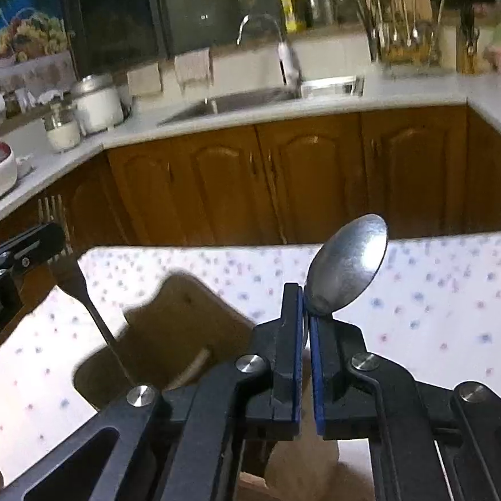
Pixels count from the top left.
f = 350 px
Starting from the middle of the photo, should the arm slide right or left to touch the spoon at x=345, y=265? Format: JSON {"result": "right"}
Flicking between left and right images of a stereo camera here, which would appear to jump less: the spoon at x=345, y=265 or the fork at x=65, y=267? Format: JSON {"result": "the fork"}
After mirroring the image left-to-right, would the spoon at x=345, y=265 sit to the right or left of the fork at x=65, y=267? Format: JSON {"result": "left"}
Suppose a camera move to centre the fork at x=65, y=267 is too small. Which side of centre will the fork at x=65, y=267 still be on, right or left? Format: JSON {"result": "left"}
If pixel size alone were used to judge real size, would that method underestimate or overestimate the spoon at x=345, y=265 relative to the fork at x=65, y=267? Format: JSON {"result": "overestimate"}
